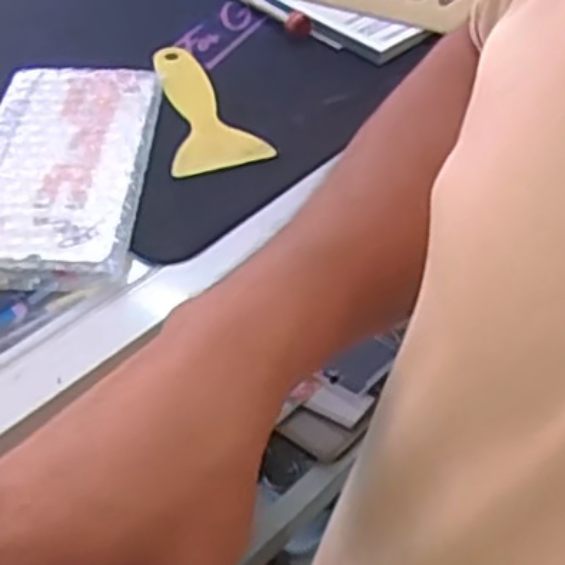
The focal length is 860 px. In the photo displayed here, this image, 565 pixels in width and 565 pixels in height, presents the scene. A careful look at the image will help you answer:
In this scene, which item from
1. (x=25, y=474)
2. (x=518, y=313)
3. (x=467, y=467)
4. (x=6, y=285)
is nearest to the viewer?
(x=518, y=313)

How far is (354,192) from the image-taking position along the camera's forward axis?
0.359 meters

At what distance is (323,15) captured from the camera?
0.548m

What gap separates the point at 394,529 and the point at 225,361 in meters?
0.075

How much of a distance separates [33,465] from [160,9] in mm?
423

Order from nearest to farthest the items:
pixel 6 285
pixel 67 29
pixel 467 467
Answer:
pixel 467 467 < pixel 6 285 < pixel 67 29

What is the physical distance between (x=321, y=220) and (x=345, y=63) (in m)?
0.218

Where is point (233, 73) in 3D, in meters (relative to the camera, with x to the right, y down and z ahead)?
(-0.030, -0.129, 0.524)

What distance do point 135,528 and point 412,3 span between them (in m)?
0.425

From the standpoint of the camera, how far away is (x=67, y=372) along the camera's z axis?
0.365m

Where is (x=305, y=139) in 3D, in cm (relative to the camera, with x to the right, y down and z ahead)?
(1.3, -7.9, 47.3)

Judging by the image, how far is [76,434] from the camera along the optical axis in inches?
11.04

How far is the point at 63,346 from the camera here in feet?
1.222

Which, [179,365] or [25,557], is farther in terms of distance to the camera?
[179,365]

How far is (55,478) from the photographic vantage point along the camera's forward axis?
0.268 m

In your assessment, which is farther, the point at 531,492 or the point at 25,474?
the point at 25,474

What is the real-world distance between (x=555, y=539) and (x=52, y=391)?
0.220 meters

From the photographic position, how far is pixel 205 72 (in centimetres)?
51.6

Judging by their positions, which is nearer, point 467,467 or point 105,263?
point 467,467

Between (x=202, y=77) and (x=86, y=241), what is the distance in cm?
15.5

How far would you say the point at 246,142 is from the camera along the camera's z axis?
46.8 centimetres

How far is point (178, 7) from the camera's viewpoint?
0.612 metres

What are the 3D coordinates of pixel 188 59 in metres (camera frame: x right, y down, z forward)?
(-0.058, -0.138, 0.524)
